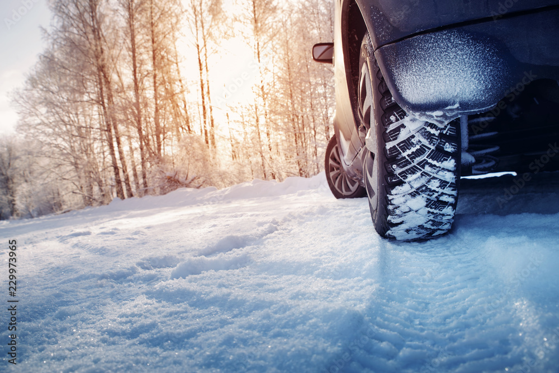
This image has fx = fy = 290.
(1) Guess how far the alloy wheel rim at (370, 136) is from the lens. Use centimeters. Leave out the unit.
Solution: 92.0
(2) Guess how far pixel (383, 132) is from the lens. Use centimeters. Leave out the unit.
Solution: 84.0
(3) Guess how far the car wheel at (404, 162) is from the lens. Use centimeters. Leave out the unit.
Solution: 82.2
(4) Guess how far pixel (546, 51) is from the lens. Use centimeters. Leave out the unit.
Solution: 67.6
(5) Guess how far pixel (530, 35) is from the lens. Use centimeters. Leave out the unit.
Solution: 67.9
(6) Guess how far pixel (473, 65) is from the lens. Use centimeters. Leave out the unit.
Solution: 71.1
